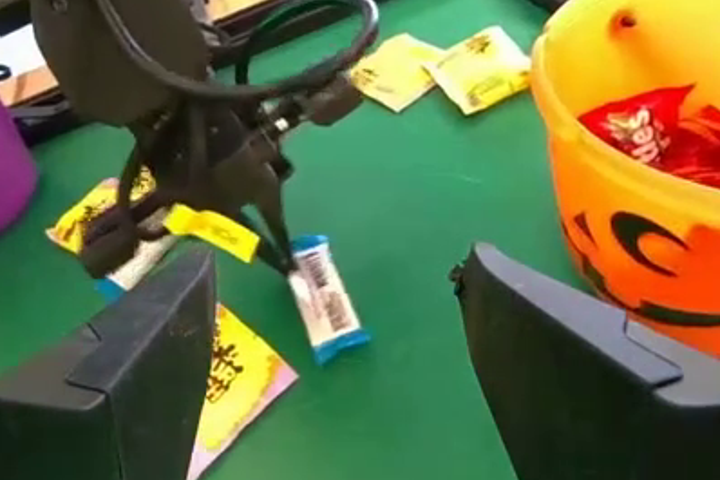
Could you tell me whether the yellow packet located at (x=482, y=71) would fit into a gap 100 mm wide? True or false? True.
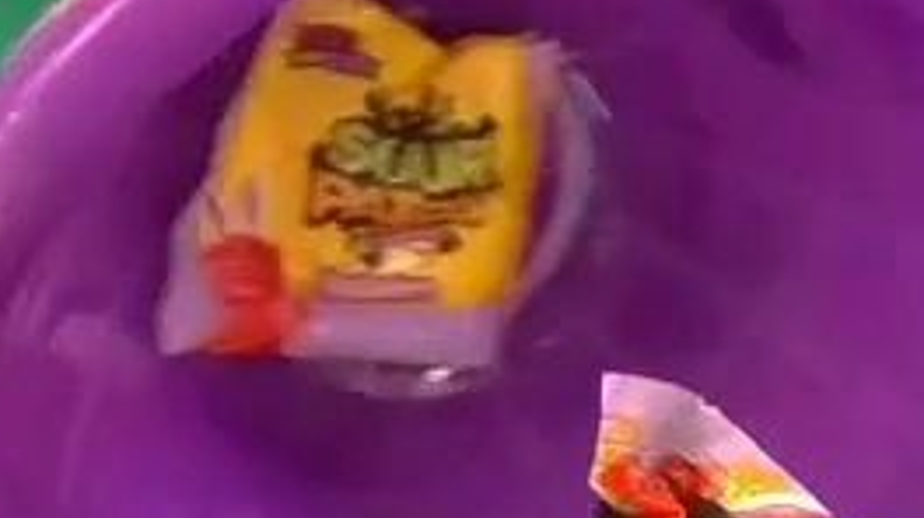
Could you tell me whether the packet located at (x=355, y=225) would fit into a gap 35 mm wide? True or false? False.
